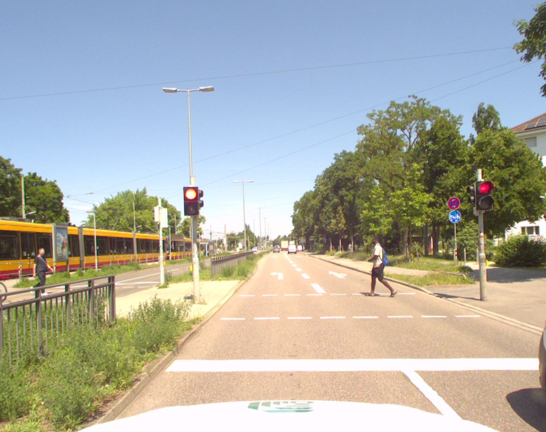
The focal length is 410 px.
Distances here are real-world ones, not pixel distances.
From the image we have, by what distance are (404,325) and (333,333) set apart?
61.6 inches

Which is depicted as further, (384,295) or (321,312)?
(384,295)

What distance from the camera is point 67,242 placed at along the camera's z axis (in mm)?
23156

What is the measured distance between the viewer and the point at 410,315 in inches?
333

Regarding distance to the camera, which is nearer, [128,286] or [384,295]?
[384,295]

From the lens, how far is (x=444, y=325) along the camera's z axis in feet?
24.1

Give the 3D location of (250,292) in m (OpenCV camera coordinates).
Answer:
(-0.75, 2.52, 13.17)

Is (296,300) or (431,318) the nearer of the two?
(431,318)

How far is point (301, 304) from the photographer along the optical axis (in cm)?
1029

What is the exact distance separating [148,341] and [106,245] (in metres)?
31.6

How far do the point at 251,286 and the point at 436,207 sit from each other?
85.2ft

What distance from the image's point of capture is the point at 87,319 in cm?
554

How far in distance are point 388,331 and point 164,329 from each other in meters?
3.85

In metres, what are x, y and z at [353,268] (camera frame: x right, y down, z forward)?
(5.05, 3.29, 25.21)

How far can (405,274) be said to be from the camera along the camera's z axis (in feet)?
58.9

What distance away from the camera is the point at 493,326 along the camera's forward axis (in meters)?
7.25

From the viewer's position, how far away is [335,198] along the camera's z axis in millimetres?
62504

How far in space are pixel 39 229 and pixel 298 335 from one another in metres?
23.2

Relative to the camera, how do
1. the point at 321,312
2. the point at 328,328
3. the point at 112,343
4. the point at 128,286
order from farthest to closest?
the point at 128,286 → the point at 321,312 → the point at 328,328 → the point at 112,343

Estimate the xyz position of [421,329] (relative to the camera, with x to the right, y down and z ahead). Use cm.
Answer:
(265, 200, 705)

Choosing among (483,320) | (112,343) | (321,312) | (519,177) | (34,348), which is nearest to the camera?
(34,348)

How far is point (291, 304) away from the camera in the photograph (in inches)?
404

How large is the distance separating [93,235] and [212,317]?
2652cm
